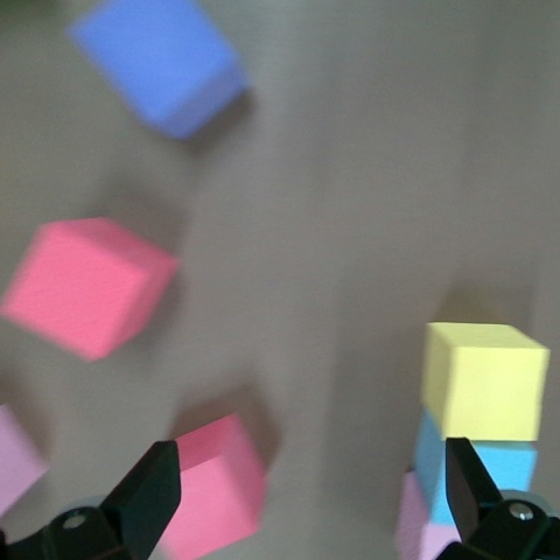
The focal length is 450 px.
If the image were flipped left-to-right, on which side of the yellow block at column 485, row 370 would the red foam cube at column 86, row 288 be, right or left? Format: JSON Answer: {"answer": "right"}
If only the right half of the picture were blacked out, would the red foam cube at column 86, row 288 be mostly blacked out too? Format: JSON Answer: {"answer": "no"}
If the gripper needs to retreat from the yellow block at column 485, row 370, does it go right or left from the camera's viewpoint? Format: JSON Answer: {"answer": "left"}
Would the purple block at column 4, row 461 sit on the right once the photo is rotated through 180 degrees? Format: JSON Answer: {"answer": "yes"}
